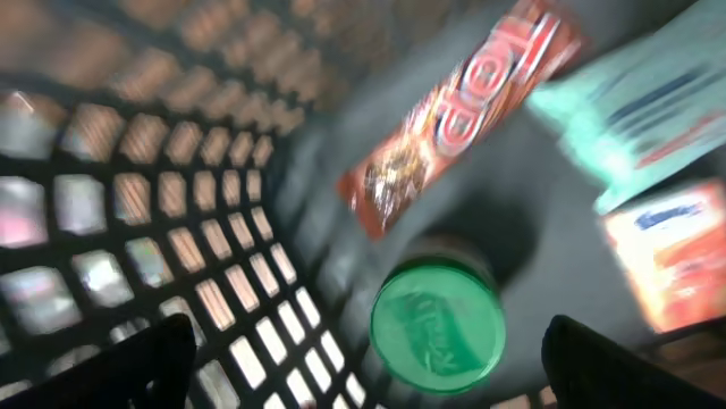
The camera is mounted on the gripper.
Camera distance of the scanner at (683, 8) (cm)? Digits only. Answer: Not in the image
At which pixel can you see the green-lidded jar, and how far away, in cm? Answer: (438, 320), 17.6 centimeters
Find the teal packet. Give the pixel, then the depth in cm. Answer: (635, 102), 19.8 centimeters
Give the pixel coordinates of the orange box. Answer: (669, 245)
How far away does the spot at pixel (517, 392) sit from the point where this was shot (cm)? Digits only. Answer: 24.5
